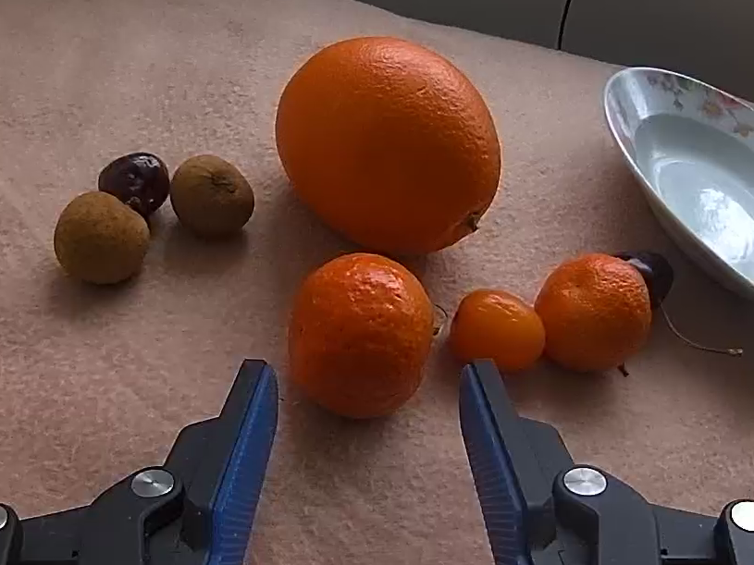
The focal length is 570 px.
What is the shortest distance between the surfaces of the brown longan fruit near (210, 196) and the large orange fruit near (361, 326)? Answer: about 4.5 cm
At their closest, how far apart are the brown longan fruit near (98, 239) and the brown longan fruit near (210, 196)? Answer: about 1.4 cm
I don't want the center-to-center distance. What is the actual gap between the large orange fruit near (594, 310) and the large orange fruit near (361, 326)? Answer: about 4.5 cm
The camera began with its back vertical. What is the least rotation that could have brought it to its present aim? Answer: about 49°
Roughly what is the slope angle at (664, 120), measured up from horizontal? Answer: about 30°
